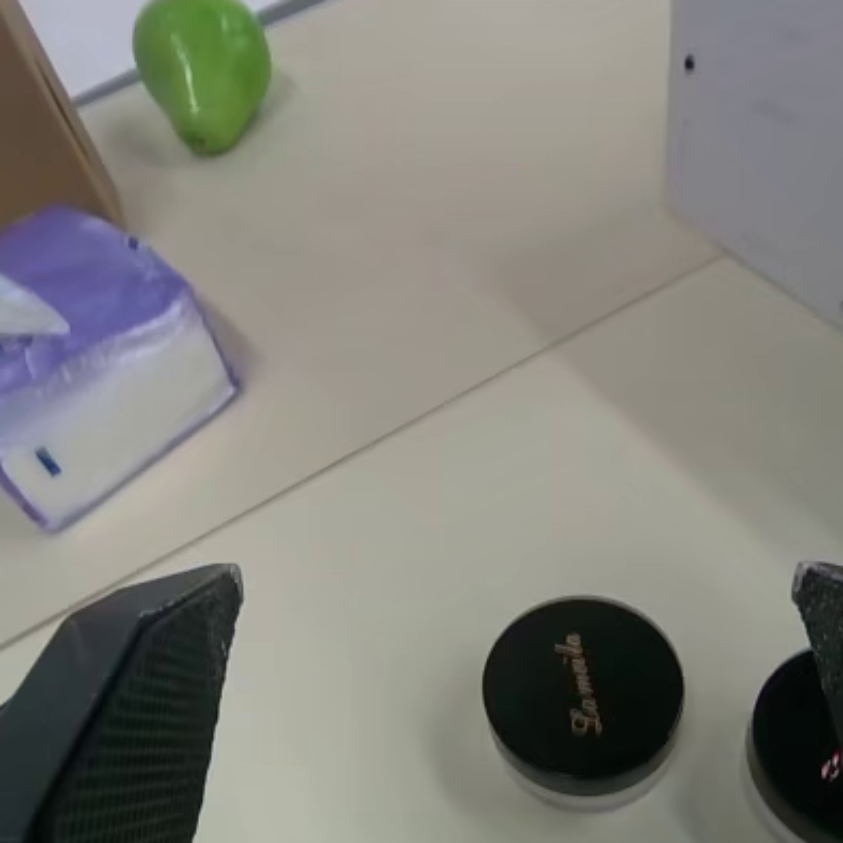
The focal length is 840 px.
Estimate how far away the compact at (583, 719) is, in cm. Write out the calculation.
Real size ≈ 5.4 cm
Edge pixels: (583, 598), (583, 807)
Size in pixels = 807 − 598 = 209 px
Depth = focal length × real size ÷ size in pixels = 840 × 5.4 ÷ 209 = 21.7 cm
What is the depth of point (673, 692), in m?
0.211
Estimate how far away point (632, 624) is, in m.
0.223
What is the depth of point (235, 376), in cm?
34.7
